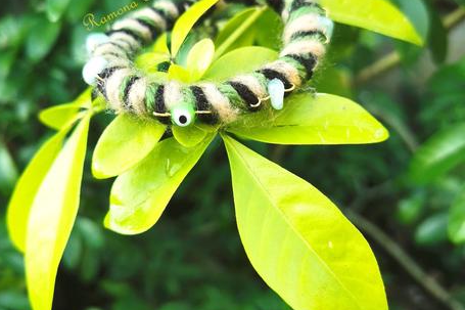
Prompt: Estimate the camera's range to the point at 219,64. (in m)
Response: 0.273 metres

Prompt: Judge whether the point at 320,269 lies more than 0.4 metres away from the camera.
Response: Nope

Prompt: Tell me how far into the scene the bright lime leaf near 54,223 sits, measured from the camera. (in m)
Response: 0.266 metres

Prompt: If you measured straight from the bright lime leaf near 54,223 to the beaded bracelet near 212,94 with a ruler, what would you get? (in m)
Response: 0.063 metres

Prompt: Need depth of the beaded bracelet near 212,94 from the camera. (in m)
Response: 0.250 metres

Prompt: What distance separates the point at 177,94 from the camera? (in m)
Response: 0.249 metres

